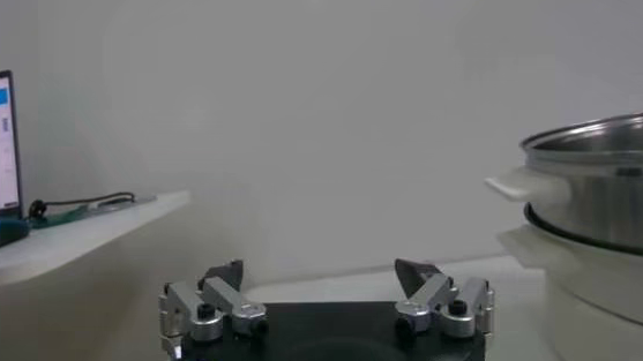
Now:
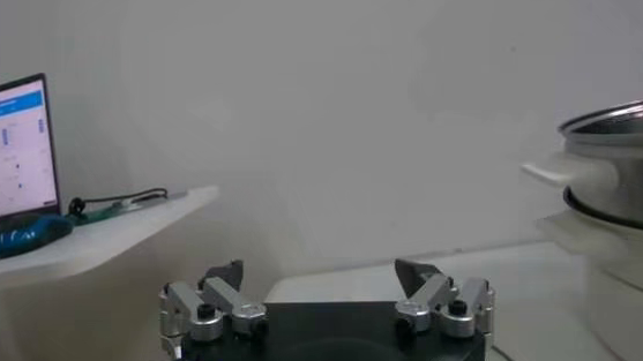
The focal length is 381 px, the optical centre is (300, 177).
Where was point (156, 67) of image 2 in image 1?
[130, 68]
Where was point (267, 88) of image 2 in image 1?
[242, 93]
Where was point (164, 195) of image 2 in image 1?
[131, 199]
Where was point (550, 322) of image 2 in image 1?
[511, 334]
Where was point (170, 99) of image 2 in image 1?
[143, 101]
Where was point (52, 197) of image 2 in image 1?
[14, 199]
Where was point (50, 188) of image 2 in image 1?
[12, 189]
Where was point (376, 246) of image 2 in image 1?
[348, 255]
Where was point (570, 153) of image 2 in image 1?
[530, 169]
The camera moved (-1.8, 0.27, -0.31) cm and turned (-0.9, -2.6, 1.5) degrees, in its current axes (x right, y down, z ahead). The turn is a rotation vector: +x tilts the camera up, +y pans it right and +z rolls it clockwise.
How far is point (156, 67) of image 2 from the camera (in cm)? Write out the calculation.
Same point in image 1: (130, 68)
Lens distortion: small
Without the rotation = (130, 68) rotated by (0.9, 2.6, -1.5) degrees = (147, 68)
Shift in x = 147 − 156 = -9 px, too small to triangulate
Estimated depth ≈ 74.5 cm
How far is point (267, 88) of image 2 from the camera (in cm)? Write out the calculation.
Same point in image 1: (242, 93)
Lens distortion: small
Without the rotation = (242, 93) rotated by (0.9, 2.6, -1.5) degrees = (257, 89)
Shift in x = 257 − 267 = -10 px
Pixels from centre = 257 − 300 = -43 px
Depth = (focal length × move right − pixels from centre × move ahead) ÷ shift = (381 × (-1.8) − (-43) × (-0.31)) ÷ (-10) = (-685.8 − 13.33) ÷ (-10) = -699.13 ÷ (-10) = 69.9 cm
